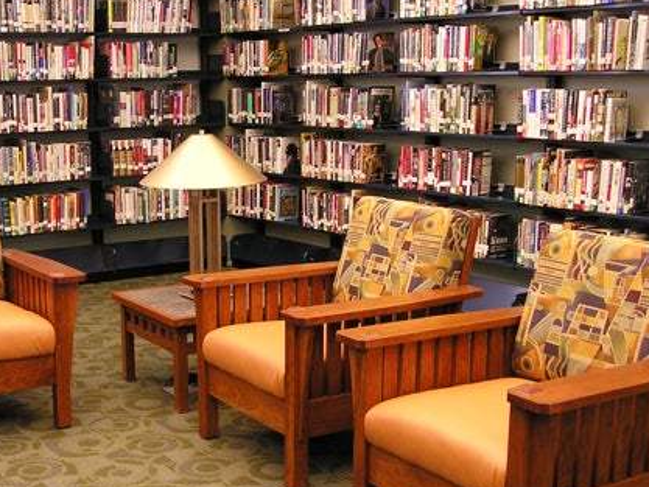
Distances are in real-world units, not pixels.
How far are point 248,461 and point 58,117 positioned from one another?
395 centimetres

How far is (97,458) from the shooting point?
3731 mm

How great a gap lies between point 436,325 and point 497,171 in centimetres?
299

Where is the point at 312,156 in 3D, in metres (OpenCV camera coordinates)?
(-0.09, -0.60, 6.88)

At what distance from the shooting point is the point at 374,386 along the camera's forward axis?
293 cm

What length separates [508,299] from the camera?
5011 millimetres

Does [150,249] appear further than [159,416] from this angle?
Yes

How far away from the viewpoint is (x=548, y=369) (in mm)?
3038

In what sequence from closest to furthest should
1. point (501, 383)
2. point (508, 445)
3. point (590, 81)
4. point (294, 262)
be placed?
point (508, 445), point (501, 383), point (590, 81), point (294, 262)

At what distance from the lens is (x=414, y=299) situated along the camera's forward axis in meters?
3.43

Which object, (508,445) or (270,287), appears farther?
(270,287)

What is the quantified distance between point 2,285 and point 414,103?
2.73 meters

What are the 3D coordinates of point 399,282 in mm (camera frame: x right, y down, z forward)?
(268, 140, 3635)

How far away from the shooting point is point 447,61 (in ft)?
18.9

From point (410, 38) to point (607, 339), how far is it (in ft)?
11.4

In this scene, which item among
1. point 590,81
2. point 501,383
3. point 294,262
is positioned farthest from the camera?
point 294,262

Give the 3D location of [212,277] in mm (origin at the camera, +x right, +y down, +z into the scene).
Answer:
(-429, 131, 3823)

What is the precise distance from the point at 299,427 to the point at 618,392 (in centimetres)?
118

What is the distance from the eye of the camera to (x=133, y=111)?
7.23 m

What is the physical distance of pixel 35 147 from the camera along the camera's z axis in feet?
22.3

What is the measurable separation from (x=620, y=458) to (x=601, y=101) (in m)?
2.68

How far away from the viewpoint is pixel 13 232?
22.2 ft

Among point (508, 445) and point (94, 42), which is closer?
point (508, 445)
